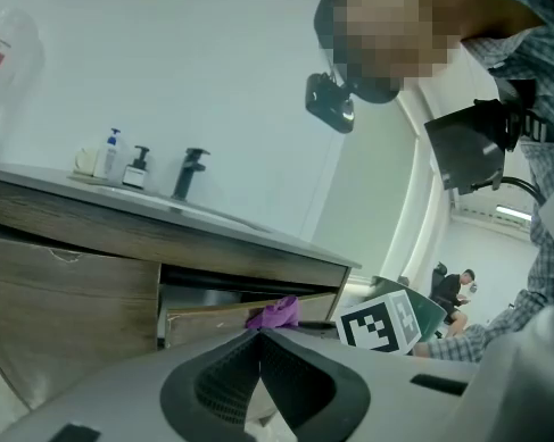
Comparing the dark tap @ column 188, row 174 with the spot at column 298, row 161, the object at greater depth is the spot at column 298, row 161.
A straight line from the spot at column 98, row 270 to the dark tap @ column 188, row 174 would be 43.6 cm long.
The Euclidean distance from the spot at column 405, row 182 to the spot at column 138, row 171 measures 260.9 cm.
